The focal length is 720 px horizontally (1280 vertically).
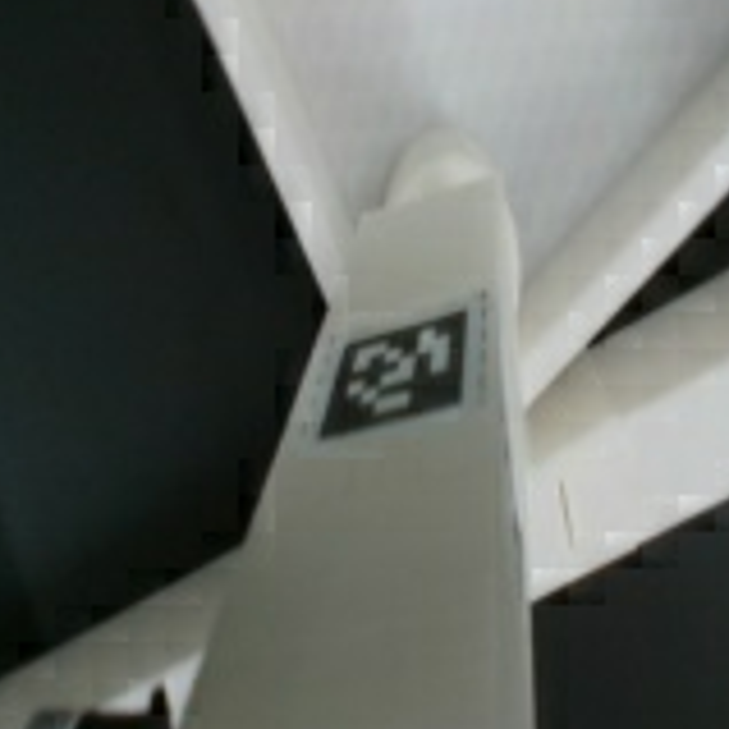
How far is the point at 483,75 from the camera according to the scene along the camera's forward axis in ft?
0.598

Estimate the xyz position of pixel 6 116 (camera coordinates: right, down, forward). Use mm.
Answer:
(-92, -36, 197)

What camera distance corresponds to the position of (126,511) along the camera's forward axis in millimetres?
217

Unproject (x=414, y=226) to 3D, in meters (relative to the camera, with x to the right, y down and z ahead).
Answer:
(0.010, -0.015, 0.141)

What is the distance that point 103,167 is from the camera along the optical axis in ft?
0.650

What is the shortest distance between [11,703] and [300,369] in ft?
0.324

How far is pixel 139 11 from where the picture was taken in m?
0.190

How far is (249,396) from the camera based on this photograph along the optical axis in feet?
0.683

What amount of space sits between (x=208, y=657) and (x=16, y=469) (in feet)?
0.539

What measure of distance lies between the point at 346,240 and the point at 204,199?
0.043m

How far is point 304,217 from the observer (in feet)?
0.546

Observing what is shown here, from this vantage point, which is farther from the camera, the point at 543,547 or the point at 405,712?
the point at 543,547

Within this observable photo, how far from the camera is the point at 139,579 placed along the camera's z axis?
221mm

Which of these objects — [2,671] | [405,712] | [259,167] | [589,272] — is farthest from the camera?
[2,671]

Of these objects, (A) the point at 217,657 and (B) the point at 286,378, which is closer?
(A) the point at 217,657

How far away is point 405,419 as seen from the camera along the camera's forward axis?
0.308ft

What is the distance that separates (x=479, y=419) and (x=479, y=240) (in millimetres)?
42

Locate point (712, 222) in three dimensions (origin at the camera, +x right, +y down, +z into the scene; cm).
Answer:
(9.4, -2.2, 19.0)

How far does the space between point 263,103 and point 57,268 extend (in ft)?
0.253

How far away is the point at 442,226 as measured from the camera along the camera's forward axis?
0.137m

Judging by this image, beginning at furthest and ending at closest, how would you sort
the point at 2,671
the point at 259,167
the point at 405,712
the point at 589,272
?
the point at 2,671 → the point at 259,167 → the point at 589,272 → the point at 405,712

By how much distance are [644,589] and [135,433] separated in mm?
152
